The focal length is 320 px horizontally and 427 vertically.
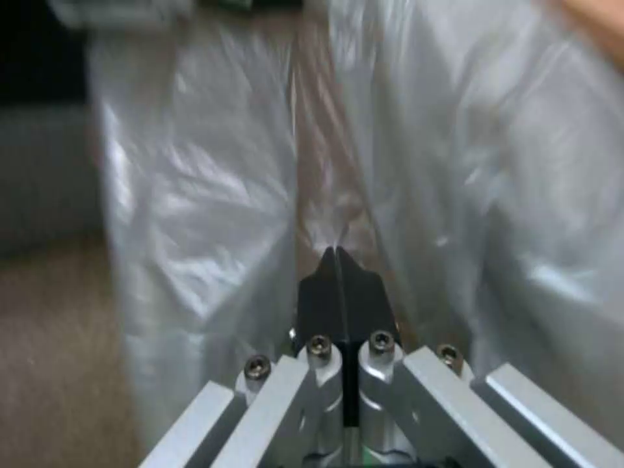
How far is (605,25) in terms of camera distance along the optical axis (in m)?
0.185
